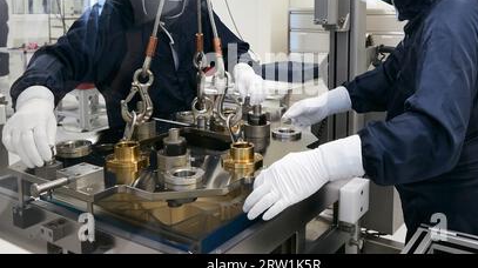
How much is the width of the blue coverall sleeve at <431, 107>, in metres? No need to be exact. Answer: ~0.2 metres
Can u tell how long the white latex glove at <303, 176> is
I need it in metres. No need to be exact. Answer: ~0.3 metres
how wide would u say the white latex glove at <303, 176> is
I need it in metres. No need to be exact. Answer: ~0.1 metres
